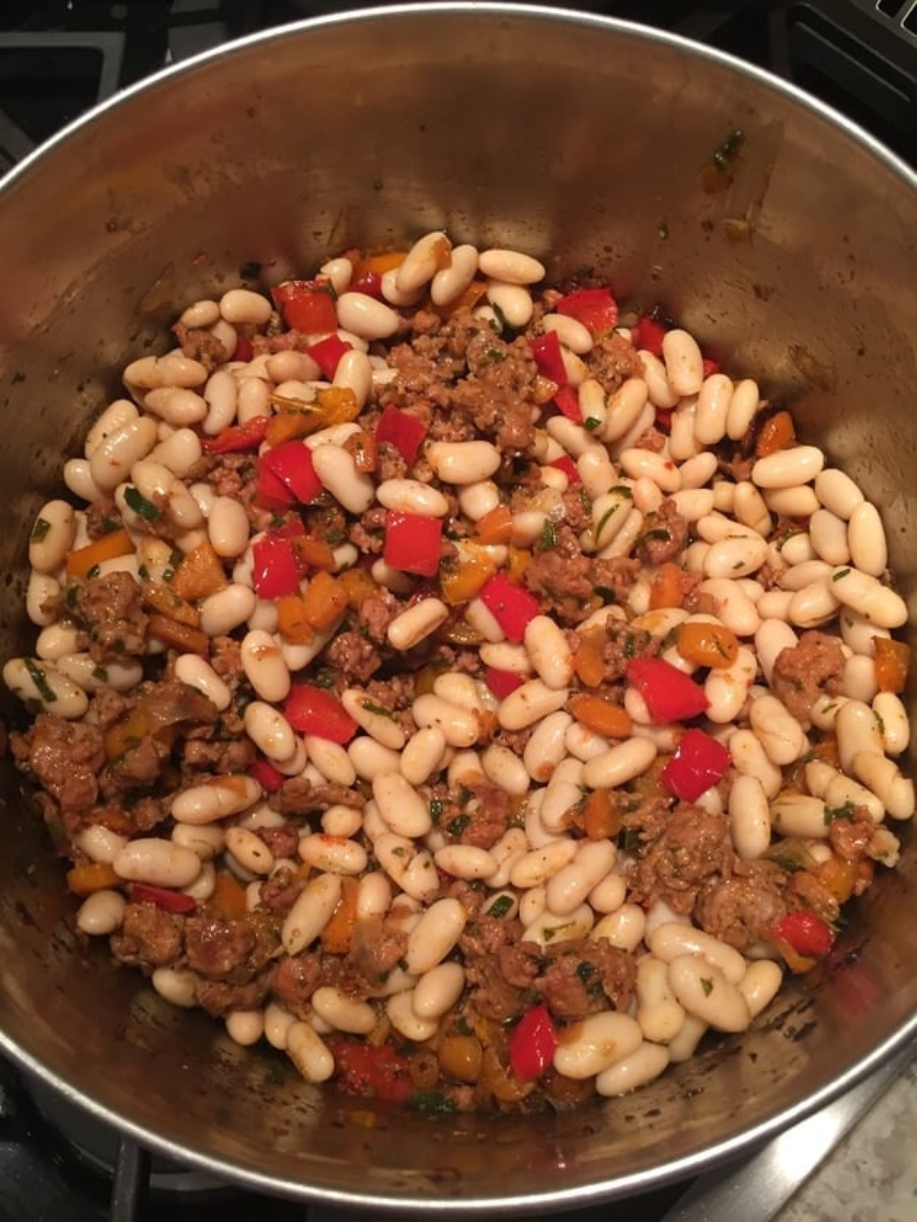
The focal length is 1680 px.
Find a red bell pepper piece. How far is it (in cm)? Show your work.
Position in the image: (371, 1069)
Opposite edges: (328, 1045), (414, 1090)
Span in the image = √((414 − 328)² + (1090 − 1045)²) = 97 px
Real span ≈ 1.8 cm
Depth = focal length × real span / span in the image = 1680 × 1.8 / 97 = 31.2 cm
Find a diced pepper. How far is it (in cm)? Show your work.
Position in the image: (667, 690)
Opposite edges: (629, 662), (699, 713)
Span in the image = √((699 − 629)² + (713 − 662)²) = 87 px
Real span ≈ 1.7 cm
Depth = focal length × real span / span in the image = 1680 × 1.7 / 87 = 32.8 cm
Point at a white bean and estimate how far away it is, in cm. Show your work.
Position in the image: (216, 799)
Opposite edges: (171, 812), (259, 786)
Span in the image = √((259 − 171)² + (812 − 786)²) = 92 px
Real span ≈ 1.8 cm
Depth = focal length × real span / span in the image = 1680 × 1.8 / 92 = 32.9 cm
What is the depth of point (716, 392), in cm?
34.6
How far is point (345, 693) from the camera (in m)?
0.33
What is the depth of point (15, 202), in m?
0.31
